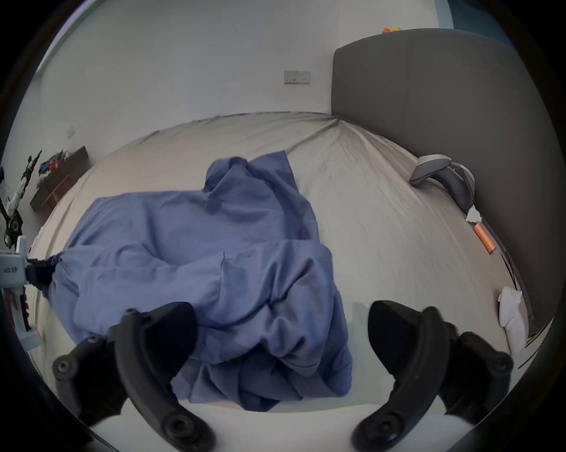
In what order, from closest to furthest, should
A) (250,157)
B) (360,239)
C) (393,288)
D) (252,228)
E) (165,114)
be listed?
1. (393,288)
2. (360,239)
3. (252,228)
4. (250,157)
5. (165,114)

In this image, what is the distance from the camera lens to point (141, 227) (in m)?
0.215

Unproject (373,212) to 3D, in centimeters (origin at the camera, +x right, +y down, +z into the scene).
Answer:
(13.3, -2.0, 22.4)

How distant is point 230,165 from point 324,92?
3.779ft

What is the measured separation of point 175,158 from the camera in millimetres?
410

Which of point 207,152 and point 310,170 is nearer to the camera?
point 310,170

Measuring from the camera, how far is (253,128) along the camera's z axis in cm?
58.6

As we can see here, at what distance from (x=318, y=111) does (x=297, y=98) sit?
7.26 inches

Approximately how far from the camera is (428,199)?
256mm

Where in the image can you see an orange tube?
(484, 242)

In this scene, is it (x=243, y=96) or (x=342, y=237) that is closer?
(x=342, y=237)

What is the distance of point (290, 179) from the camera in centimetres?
24.0

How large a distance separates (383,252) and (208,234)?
241 mm

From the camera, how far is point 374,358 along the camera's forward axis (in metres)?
0.099

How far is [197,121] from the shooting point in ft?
2.985

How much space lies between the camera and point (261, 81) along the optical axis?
817mm

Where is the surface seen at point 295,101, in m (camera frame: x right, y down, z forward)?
(0.086, -0.861, 0.941)

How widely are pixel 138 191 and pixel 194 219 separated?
0.212 metres
